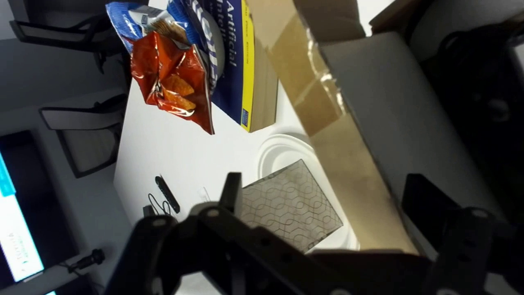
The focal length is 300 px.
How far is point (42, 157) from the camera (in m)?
2.568
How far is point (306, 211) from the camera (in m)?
0.400
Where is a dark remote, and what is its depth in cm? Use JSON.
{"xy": [162, 185], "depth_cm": 118.7}
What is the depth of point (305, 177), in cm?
42.4
